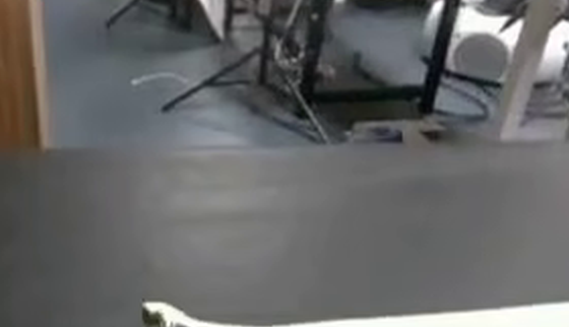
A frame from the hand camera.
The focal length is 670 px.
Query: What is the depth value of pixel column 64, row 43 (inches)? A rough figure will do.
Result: 119in
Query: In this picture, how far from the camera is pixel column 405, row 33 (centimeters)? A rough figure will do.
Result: 355cm
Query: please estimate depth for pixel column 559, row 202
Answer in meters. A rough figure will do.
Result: 0.57m
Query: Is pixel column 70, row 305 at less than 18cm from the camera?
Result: nope
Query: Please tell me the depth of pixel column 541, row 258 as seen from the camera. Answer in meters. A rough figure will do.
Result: 0.50m
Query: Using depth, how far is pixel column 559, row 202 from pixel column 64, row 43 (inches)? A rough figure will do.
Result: 110in
